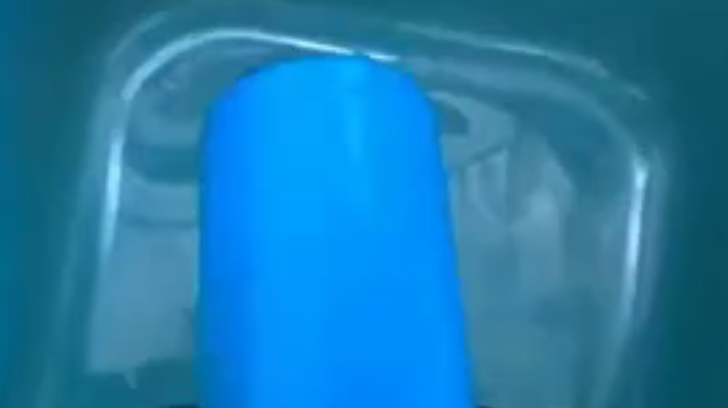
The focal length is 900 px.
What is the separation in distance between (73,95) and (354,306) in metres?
0.093

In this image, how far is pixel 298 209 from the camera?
9.7 centimetres

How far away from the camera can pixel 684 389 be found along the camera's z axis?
0.563 feet

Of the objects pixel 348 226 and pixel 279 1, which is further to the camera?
pixel 279 1

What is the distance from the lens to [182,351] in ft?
0.547

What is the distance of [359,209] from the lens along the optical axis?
9.8 cm

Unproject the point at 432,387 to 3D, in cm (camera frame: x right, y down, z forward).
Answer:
(0.7, 1.9, 9.2)

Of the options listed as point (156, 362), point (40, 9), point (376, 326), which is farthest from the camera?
point (156, 362)

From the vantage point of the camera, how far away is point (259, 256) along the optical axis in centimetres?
9.6

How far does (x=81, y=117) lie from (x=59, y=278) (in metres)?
0.031

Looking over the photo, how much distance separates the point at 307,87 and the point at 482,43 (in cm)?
8.7

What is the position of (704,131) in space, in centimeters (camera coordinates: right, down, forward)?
(6.1, -1.3, 17.6)

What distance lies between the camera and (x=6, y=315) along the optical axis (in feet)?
0.507

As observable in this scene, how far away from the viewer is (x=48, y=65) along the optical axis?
155mm

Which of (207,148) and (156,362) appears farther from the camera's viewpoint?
(156,362)

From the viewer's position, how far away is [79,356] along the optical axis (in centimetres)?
16.3

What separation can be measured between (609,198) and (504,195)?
21mm

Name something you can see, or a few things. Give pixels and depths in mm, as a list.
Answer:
- blue block (334,345): 90 mm
